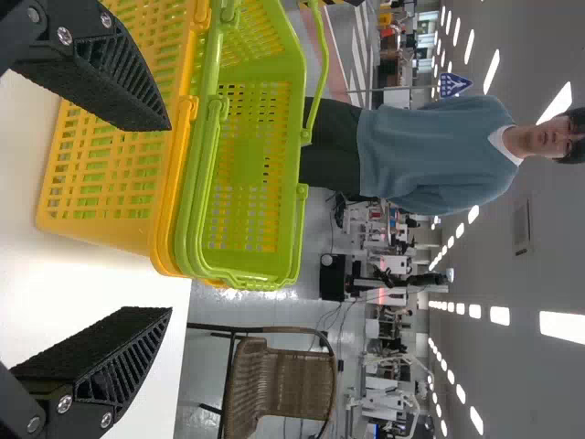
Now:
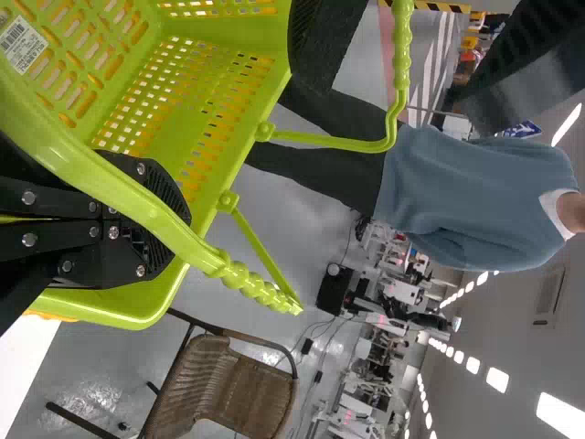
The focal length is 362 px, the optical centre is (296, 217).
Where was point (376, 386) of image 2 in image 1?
[394, 360]
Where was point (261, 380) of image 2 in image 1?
[303, 365]
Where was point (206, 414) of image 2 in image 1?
[264, 411]
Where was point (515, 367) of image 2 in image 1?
[511, 299]
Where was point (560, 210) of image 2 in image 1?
[507, 143]
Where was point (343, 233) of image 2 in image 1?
[325, 225]
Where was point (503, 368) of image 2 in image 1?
[502, 303]
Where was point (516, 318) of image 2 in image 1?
[500, 255]
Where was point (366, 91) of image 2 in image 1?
[309, 88]
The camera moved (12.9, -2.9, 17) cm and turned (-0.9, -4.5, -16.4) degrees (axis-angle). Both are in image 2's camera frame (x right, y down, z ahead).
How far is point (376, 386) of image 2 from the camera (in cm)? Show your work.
Same point in image 1: (394, 360)
Lens distortion: small
Corrected for the turn = (394, 360) rotated by (0.9, 4.5, 16.4) degrees = (379, 382)
Shift in y = 382 - 386 = -4 px, too small to triangulate
Depth ~ 835.0 cm
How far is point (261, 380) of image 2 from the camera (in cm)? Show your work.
Same point in image 1: (303, 365)
Lens distortion: small
Corrected for the turn = (303, 365) rotated by (0.9, 4.5, 16.4) degrees = (290, 358)
Shift in x = 290 - 261 = 29 px
Pixels from centre = 290 - 296 = -6 px
Depth = (focal length * move right - pixels from centre * move ahead) / shift = (362 * 12.9 - (-6) * 17) / 29 = (4669.8 - (-102)) / 29 = 4771.8 / 29 = 164.5 cm
